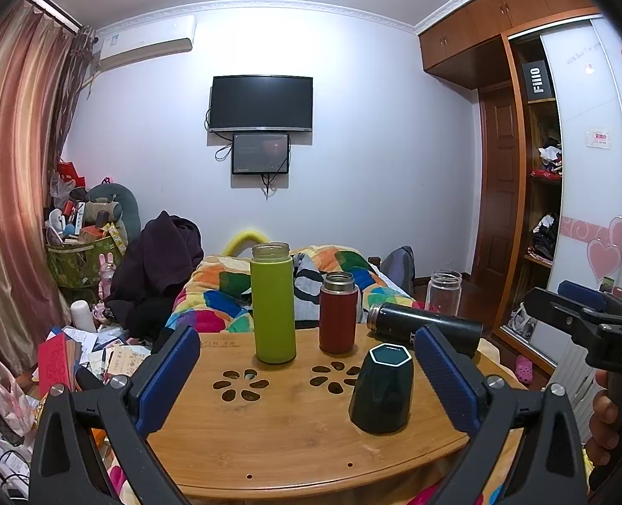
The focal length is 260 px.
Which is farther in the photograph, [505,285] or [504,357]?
[505,285]

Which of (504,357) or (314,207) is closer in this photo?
(504,357)

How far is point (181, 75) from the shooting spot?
1.437 metres

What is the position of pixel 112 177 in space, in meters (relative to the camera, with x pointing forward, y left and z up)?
(1.505, 1.537, 0.583)

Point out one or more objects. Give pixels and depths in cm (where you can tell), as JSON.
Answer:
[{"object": "clear glass jar", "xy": [444, 292]}, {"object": "wooden table", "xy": [290, 435], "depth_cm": 23.2}, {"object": "colourful blanket", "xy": [223, 292], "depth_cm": 85.5}, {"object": "green bottle", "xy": [273, 303], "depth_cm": 35.5}, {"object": "black flask", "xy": [423, 321]}, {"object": "red flask", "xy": [338, 318], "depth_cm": 38.9}]

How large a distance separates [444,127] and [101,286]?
2.789 metres

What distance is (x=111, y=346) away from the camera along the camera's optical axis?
1.930ft

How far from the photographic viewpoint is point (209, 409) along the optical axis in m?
0.260

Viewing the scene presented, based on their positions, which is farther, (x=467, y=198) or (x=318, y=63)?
(x=467, y=198)

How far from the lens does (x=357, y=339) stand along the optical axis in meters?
0.445

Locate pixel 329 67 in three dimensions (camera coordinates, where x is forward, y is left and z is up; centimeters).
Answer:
(165.2, -14.8, 145.3)

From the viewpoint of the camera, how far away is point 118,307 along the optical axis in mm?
775

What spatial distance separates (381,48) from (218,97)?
4.725ft

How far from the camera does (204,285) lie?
85.3 cm

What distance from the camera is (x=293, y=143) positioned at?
1770 mm

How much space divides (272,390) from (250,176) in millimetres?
1677

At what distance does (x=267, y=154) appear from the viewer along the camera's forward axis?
169.2cm

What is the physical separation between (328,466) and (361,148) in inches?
79.20
